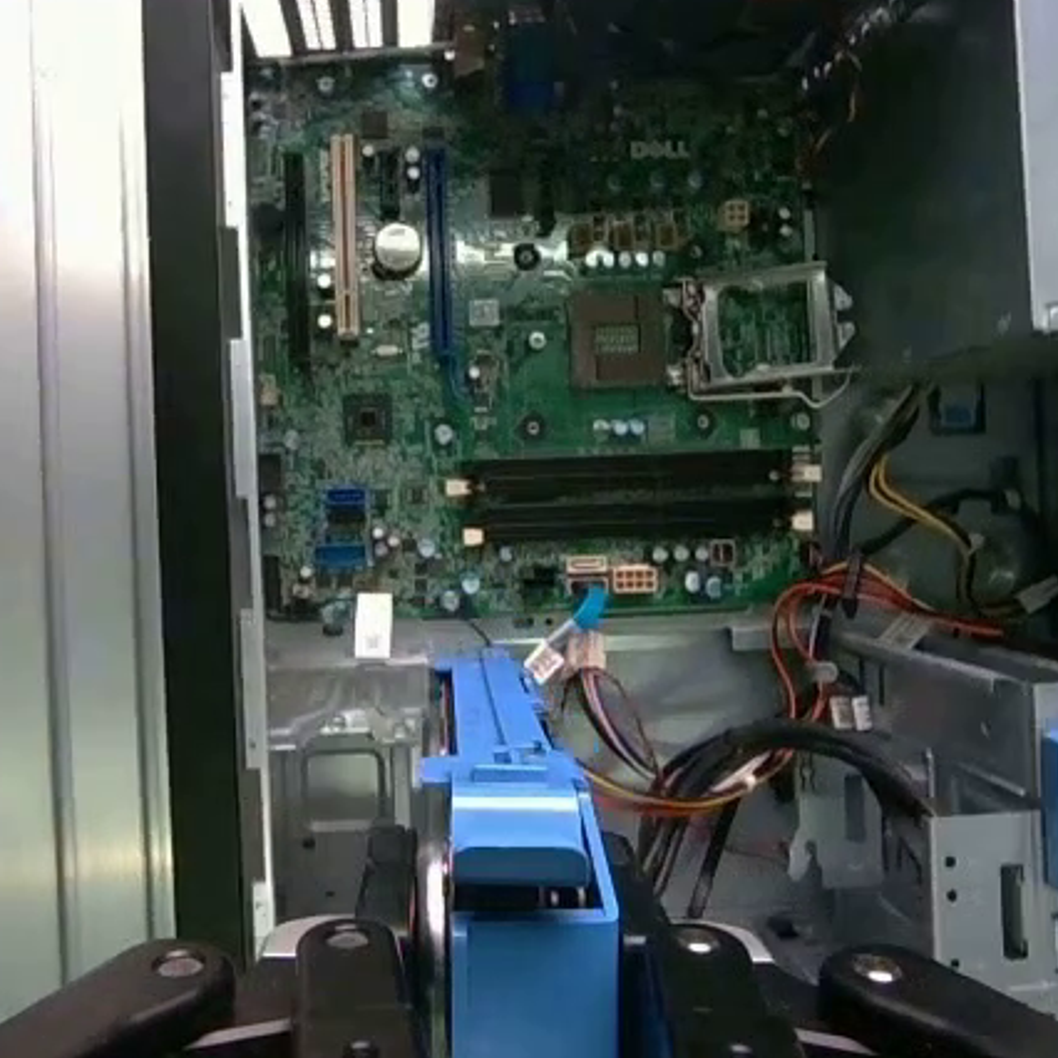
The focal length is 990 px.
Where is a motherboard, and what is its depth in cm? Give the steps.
Pixel: (552, 331)
Endpoints: (545, 115), (559, 609)
Span in the image = sqrt((559 - 545)**2 + (609 - 115)**2) = 494 px
True span ~ 21.6 cm
Distance = focal length * true span / span in the image = 990 * 21.6 / 494 = 43.3 cm
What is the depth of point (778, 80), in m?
0.431
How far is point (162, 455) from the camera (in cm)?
26.9
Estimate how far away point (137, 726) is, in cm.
44.0
